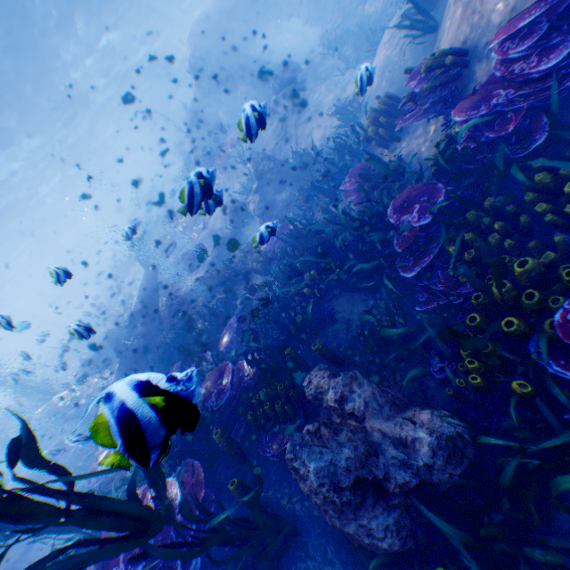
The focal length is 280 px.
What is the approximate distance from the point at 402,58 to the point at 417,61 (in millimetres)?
1109

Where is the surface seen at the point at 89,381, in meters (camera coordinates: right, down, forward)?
(-9.97, 4.93, 14.54)

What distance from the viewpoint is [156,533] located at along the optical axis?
240 centimetres

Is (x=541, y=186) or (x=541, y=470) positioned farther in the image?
(x=541, y=186)

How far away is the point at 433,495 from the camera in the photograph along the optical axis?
2912 mm

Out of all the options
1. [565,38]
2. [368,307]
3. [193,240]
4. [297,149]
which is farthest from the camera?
[193,240]

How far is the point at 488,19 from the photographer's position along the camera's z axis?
13.5ft

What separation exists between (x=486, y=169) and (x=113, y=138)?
1864 inches

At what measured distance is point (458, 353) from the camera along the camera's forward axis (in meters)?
3.57

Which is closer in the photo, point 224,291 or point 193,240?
point 224,291

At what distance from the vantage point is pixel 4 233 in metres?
27.8

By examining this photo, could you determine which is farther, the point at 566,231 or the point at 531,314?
the point at 566,231

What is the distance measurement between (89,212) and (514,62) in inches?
2843

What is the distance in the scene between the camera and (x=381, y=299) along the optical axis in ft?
17.4

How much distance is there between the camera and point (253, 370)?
5840 mm

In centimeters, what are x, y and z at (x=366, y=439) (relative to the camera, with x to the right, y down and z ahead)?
(87, 166, 306)

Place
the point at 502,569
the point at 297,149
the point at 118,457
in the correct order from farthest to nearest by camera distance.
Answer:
1. the point at 297,149
2. the point at 502,569
3. the point at 118,457

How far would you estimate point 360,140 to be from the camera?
755 centimetres

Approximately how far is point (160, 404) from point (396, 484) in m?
2.73

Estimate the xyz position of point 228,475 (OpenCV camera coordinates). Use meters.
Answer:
(-0.90, 3.03, 4.54)

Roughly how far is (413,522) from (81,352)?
41.7 metres

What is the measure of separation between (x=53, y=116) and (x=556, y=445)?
30.4 meters

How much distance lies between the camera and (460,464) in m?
2.75
